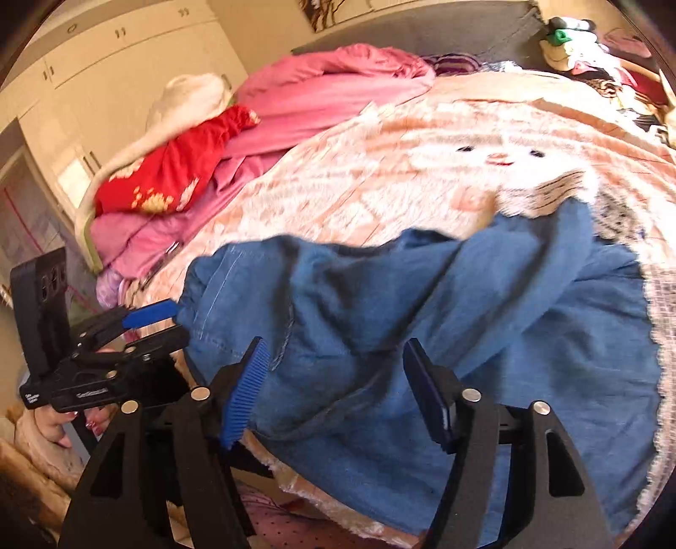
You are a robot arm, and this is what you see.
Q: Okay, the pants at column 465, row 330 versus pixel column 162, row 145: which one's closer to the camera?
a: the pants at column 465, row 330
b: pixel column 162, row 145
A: a
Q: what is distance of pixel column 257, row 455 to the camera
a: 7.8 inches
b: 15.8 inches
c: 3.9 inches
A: a
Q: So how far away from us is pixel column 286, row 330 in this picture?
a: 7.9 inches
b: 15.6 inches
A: a
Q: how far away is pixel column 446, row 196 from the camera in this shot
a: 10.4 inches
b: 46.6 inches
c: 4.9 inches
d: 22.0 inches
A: a
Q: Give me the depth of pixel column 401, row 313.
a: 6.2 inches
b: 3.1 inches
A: a
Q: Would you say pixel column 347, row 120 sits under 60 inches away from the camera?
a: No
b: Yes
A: b
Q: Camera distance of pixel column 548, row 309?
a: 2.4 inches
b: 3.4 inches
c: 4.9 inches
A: c
